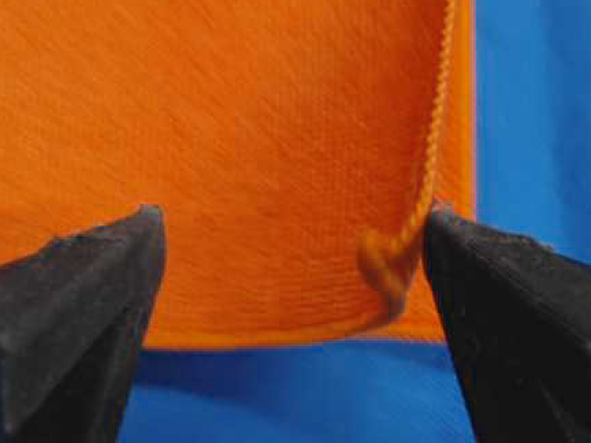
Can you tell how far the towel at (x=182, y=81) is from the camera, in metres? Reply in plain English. 0.211m from the camera.
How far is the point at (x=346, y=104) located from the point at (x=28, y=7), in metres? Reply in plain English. Looks like 0.083m.
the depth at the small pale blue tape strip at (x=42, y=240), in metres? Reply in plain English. No small pale blue tape strip in view, so I can't say.
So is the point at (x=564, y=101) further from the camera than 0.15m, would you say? Yes
